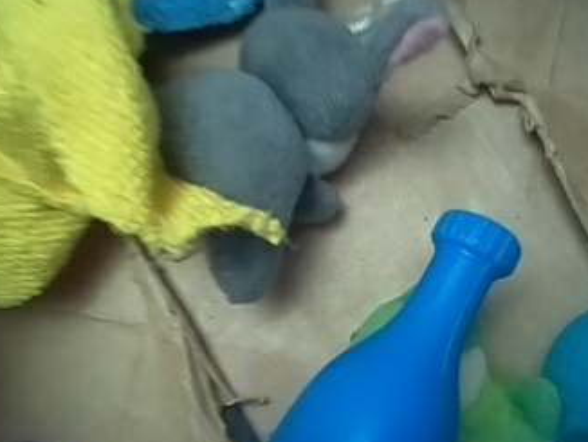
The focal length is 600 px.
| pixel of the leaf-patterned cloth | no leaf-patterned cloth in view |
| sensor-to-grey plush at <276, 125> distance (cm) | 13.3 |
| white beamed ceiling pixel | no white beamed ceiling in view |
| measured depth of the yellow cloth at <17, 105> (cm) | 11.5 |
